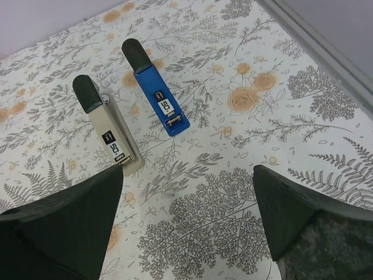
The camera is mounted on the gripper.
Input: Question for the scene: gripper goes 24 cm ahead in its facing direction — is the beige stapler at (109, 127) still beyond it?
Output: no
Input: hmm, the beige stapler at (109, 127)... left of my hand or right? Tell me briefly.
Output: From what I can see, left.
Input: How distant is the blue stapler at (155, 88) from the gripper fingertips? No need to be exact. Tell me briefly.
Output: approx 17 cm
